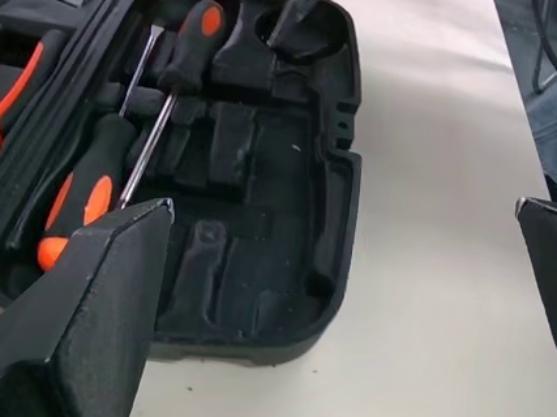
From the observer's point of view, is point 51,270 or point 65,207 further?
point 65,207

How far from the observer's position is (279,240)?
236mm

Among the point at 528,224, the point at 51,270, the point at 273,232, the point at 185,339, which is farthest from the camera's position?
the point at 273,232

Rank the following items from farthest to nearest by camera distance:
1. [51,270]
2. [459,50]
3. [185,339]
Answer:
1. [459,50]
2. [185,339]
3. [51,270]

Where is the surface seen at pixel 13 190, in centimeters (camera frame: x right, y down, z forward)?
(-10.9, -0.7, 21.7)

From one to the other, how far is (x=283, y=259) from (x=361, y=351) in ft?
0.169

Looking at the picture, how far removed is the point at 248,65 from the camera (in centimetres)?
28.9

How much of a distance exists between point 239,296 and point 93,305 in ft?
0.481

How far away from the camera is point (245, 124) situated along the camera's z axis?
0.848 feet

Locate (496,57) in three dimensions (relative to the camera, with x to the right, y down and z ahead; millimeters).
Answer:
(153, -106, 351)

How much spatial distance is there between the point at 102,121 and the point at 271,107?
91 mm

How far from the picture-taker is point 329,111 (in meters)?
0.261

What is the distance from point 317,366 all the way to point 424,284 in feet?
0.208

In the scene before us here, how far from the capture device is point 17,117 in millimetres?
244

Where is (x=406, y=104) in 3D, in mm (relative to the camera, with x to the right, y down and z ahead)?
(78, -63, 309)

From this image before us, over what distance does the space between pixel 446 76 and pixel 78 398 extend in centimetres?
31.9

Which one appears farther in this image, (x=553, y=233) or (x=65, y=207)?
(x=65, y=207)

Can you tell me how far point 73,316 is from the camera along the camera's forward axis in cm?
6.4

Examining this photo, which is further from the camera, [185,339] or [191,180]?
[191,180]

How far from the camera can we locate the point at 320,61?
29.8cm

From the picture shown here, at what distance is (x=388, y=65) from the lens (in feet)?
1.098

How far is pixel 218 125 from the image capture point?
0.844ft

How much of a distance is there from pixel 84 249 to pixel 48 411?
0.022 m
